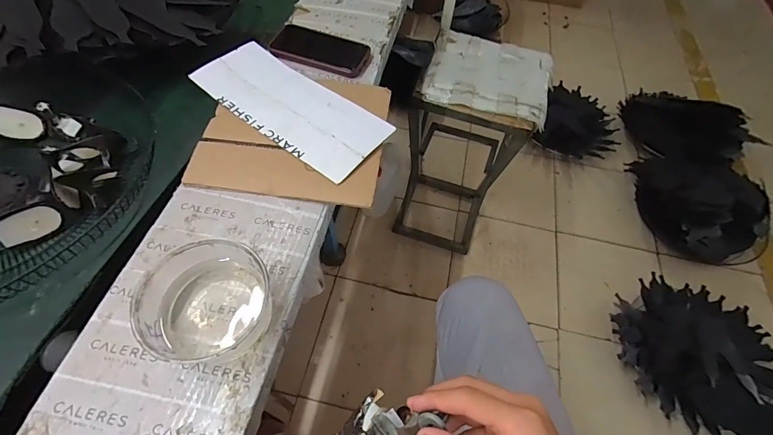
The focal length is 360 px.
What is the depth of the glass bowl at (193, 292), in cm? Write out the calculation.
Opposite edges: (130, 303), (272, 303)
True size ≈ 14.3 cm
Size in pixels = 272 − 130 = 142 px
Depth = focal length × true size / size in pixels = 360 × 14.3 / 142 = 36.3 cm
